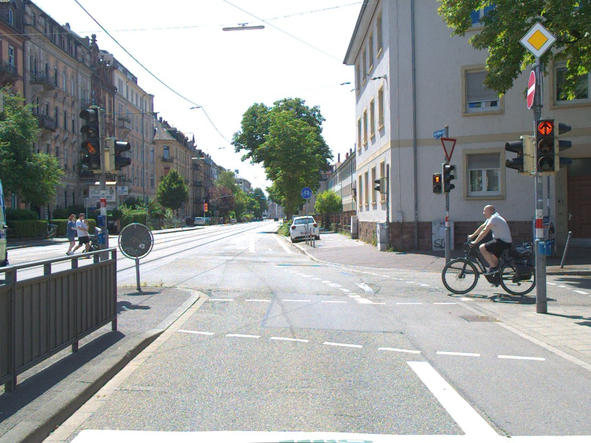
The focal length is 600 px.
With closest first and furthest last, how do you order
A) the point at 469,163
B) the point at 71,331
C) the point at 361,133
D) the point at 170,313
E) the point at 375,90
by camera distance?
the point at 71,331, the point at 170,313, the point at 469,163, the point at 375,90, the point at 361,133

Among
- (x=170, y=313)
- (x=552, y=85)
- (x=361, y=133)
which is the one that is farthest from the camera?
(x=361, y=133)

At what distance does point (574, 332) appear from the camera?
809 cm

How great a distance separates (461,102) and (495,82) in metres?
6.32

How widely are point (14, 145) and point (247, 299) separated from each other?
30899 millimetres

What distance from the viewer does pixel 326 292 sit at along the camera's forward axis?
40.4 ft

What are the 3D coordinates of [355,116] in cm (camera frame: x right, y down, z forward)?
(353, -589, 3514)

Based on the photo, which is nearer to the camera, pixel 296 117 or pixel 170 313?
pixel 170 313

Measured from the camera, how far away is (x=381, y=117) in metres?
25.9

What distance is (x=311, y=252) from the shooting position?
2648 centimetres

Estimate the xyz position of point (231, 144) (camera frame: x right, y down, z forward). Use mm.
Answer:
(-6499, -7485, 60736)

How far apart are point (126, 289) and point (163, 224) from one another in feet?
215

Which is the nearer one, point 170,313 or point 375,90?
point 170,313

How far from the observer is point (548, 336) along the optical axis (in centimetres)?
799

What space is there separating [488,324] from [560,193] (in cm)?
1430

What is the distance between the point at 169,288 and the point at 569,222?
15.7 meters

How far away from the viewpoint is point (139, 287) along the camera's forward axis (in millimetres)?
11906

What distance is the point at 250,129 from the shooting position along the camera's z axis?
196ft

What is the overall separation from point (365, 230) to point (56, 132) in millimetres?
34295

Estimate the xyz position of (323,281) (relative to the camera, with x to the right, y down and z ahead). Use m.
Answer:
(0.66, 1.35, 14.13)

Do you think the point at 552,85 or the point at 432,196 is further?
the point at 432,196

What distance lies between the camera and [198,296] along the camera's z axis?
11.1 meters

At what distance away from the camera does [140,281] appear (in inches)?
548
